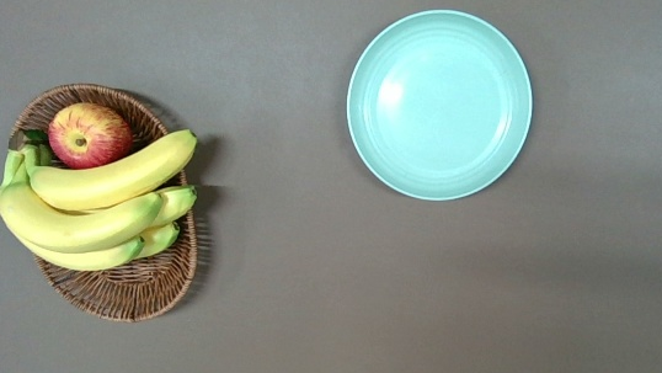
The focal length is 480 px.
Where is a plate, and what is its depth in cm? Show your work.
Pixel: (438, 94)
Endpoints: (439, 10), (439, 200)
Apparent size = 200 - 10 = 190 px
True size: about 19.9 cm
Depth = focal length * true size / apparent size = 480 * 19.9 / 190 = 50.3 cm
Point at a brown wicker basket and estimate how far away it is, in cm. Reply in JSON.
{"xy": [138, 291], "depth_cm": 59.7}
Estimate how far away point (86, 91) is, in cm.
51.6
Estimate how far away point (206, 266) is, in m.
0.599
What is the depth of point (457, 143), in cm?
53.8
